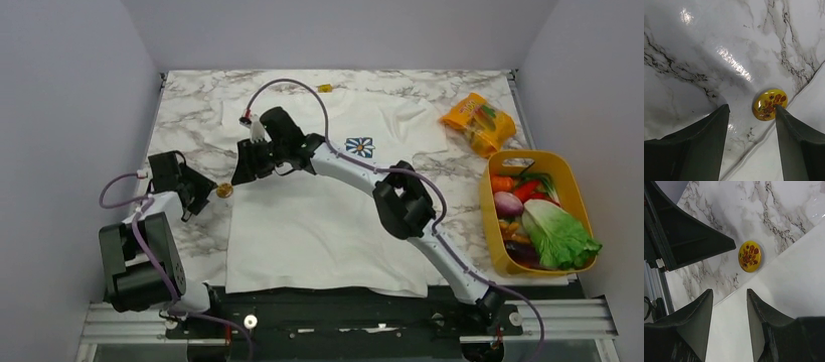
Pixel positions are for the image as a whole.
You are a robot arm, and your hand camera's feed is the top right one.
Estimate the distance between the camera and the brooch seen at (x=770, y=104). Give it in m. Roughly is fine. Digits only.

0.17

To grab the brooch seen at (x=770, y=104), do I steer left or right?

right

